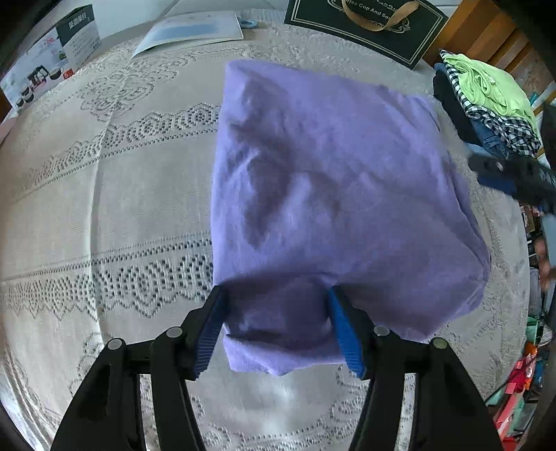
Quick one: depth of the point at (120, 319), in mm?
131 mm.

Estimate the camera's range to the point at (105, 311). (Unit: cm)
13 cm.

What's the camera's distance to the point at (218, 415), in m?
0.12 m.

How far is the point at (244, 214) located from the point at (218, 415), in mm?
161 mm.

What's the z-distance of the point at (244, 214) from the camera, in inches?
5 in.

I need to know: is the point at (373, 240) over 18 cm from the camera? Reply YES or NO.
NO.

